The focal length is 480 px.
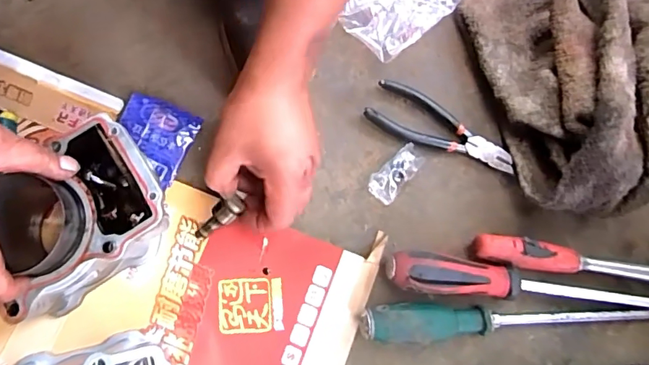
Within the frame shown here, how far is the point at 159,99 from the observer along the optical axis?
451 mm

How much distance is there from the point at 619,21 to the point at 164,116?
430mm

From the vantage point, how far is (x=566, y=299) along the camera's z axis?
476 mm

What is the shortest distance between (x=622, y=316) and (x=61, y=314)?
0.517m

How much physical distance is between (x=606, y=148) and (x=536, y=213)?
0.098m

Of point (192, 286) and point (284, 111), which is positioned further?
point (192, 286)

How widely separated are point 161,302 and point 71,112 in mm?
199

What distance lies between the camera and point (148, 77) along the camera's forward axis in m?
0.455

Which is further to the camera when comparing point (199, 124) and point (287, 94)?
point (199, 124)

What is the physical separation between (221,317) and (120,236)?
12.7cm

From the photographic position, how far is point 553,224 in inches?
19.38

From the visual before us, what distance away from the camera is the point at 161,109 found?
1.471ft

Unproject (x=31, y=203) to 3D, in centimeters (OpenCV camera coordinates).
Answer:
(-26.9, 1.9, 42.1)

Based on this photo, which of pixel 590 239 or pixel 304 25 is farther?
pixel 590 239

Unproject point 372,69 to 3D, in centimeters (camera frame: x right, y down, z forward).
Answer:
(4.8, -11.7, 48.8)

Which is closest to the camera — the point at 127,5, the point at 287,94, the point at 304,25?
the point at 304,25

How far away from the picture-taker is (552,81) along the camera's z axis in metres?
0.465

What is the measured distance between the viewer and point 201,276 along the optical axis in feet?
1.436

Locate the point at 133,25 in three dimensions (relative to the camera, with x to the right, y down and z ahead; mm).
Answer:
(-197, -161, 465)

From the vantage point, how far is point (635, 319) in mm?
499

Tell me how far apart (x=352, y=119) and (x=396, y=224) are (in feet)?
0.359

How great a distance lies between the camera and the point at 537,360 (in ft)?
1.535

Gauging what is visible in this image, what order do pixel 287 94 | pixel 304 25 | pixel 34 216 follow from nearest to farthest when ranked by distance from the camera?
pixel 304 25 < pixel 287 94 < pixel 34 216
